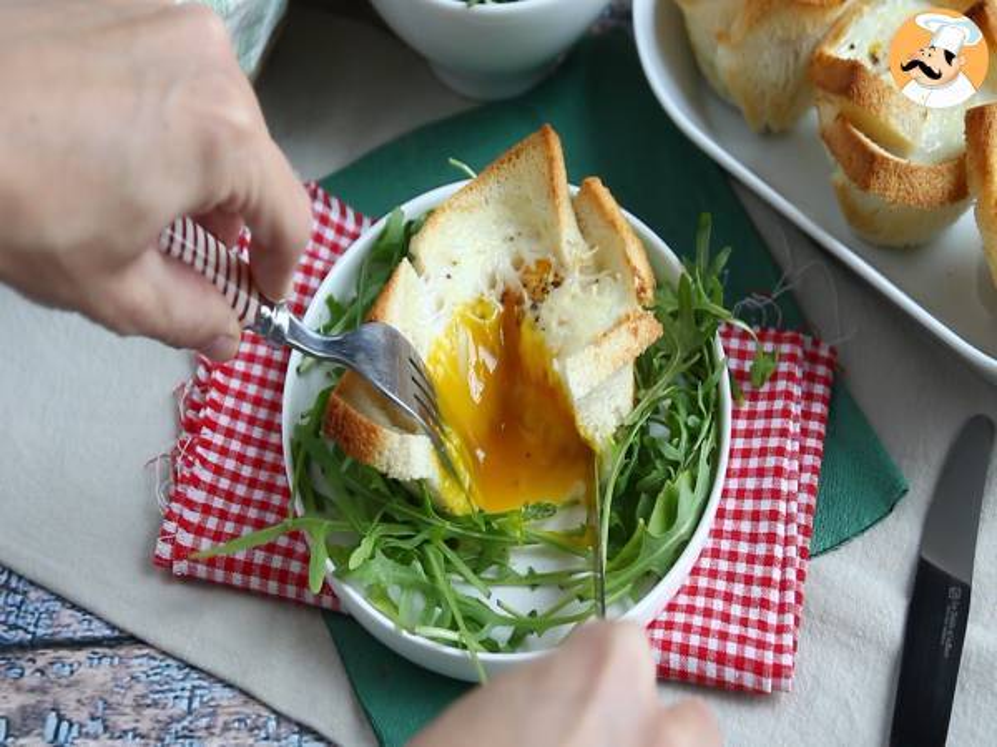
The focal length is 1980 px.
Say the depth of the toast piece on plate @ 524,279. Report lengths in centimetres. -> About 67.8 centimetres from the camera.
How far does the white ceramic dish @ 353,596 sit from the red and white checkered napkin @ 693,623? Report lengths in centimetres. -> Just about 11.6 centimetres.
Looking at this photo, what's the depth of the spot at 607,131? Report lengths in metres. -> Somewhere near 0.765 metres.
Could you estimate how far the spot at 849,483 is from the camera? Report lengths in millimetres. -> Roughly 694 millimetres.
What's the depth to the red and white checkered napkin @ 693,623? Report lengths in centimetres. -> It's roughly 66.2 centimetres from the lens.
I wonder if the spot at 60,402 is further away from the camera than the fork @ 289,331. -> Yes
